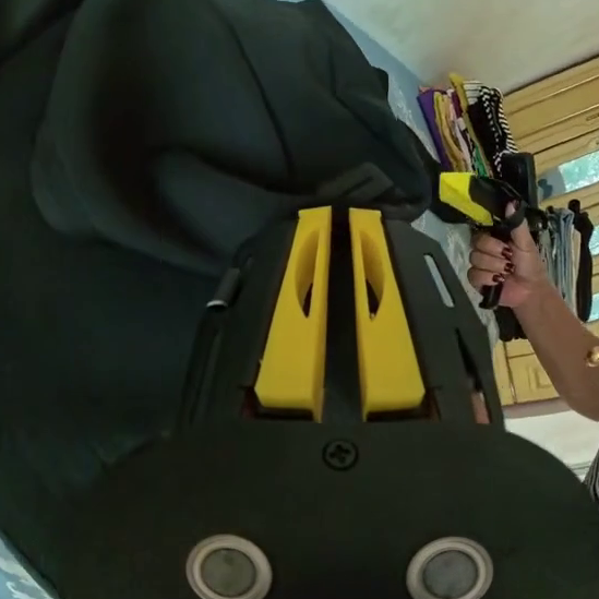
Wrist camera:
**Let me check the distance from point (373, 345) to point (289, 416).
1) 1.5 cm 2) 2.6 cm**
2

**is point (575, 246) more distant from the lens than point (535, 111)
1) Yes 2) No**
2

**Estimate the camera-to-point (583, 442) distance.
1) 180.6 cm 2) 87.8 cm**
1

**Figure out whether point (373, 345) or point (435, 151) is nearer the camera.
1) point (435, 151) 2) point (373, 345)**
2

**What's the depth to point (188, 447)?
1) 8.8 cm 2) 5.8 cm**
2

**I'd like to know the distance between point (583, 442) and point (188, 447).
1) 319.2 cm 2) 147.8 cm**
1

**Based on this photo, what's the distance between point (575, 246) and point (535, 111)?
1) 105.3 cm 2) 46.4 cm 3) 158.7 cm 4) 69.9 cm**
1

